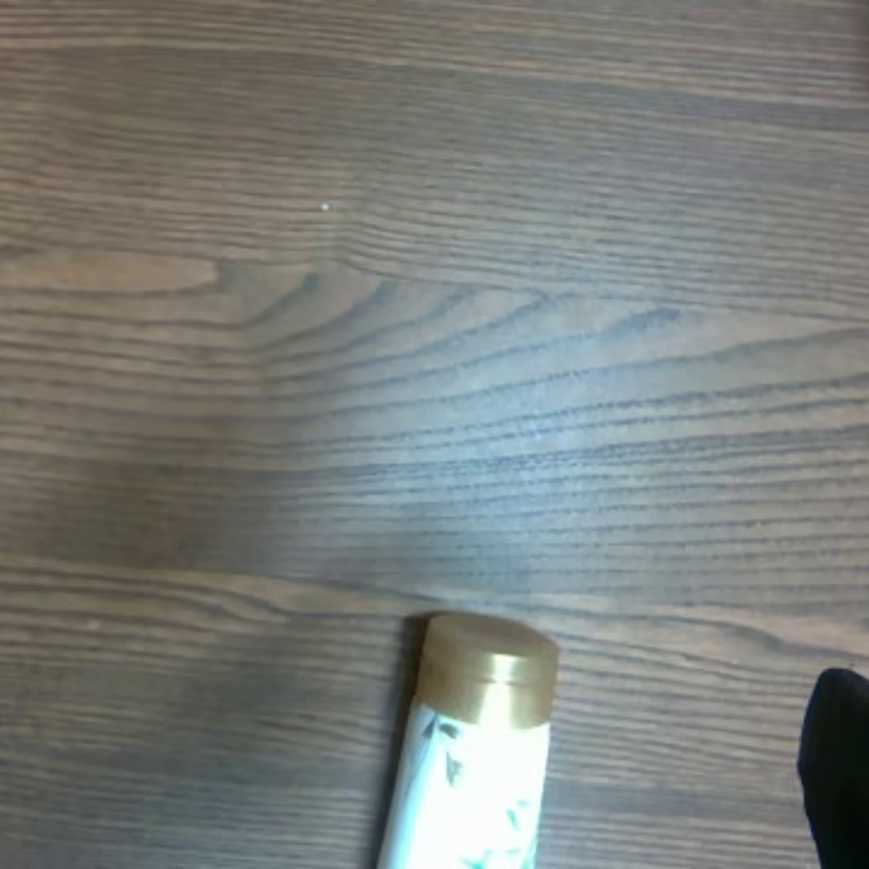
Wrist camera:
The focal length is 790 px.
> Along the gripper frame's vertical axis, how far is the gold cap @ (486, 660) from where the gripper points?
109 mm down
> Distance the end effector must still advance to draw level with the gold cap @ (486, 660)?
130 mm
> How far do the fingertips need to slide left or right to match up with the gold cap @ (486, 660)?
36 mm right
